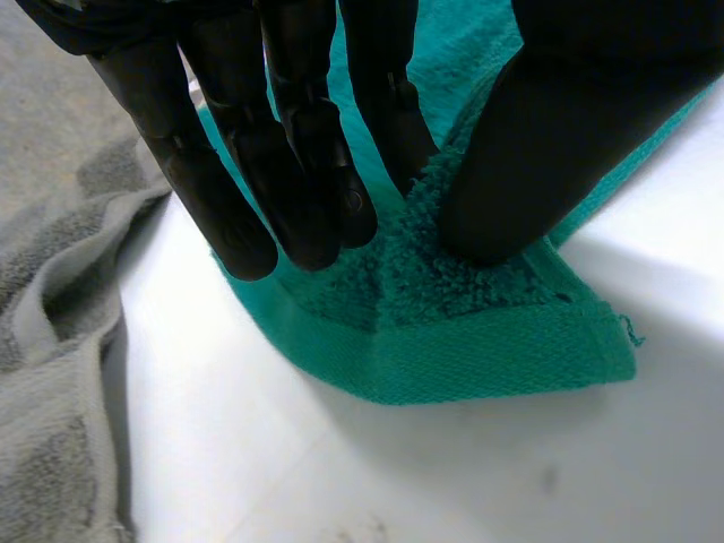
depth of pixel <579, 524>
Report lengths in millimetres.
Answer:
Approximately 99 millimetres.
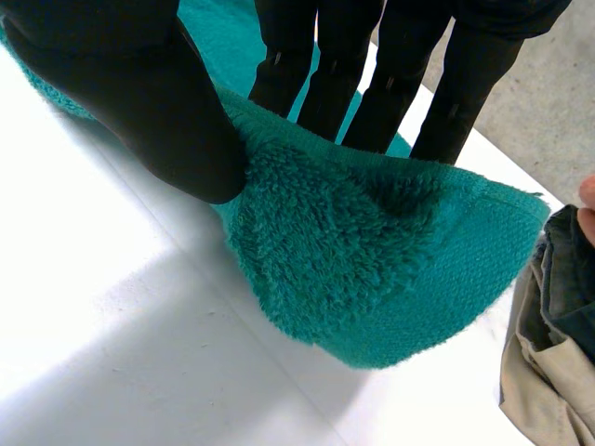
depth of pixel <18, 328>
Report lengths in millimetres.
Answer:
Approximately 137 millimetres.
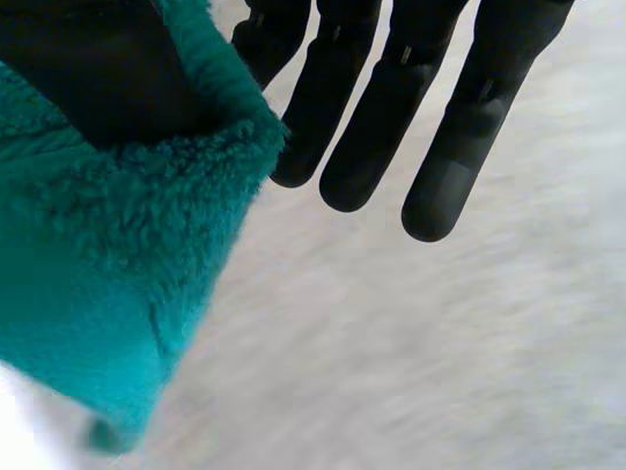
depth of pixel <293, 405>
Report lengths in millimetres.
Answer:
Approximately 519 millimetres.
